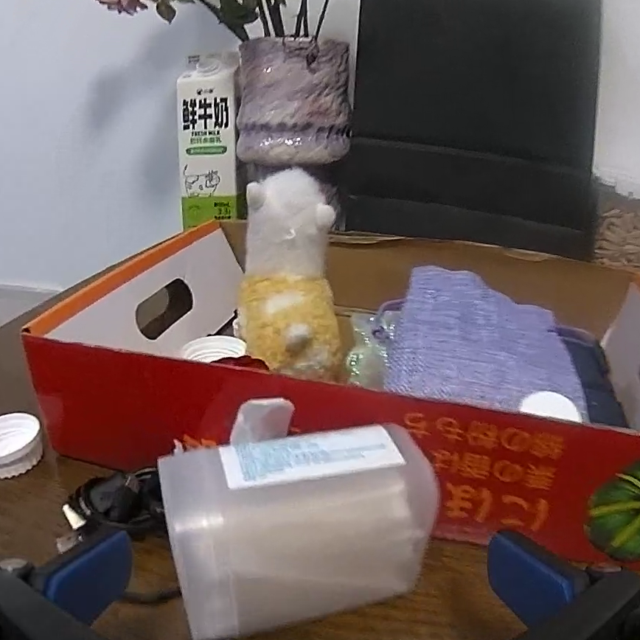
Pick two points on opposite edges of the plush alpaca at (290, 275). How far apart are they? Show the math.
True size: about 5.2 cm
Edge pixels: (242, 278), (325, 273)
Size in the image = sqrt((325 - 242)^2 + (278 - 273)^2) = 83 px
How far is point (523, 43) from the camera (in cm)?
42.2
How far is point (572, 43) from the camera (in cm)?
39.8
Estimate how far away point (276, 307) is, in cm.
30.0
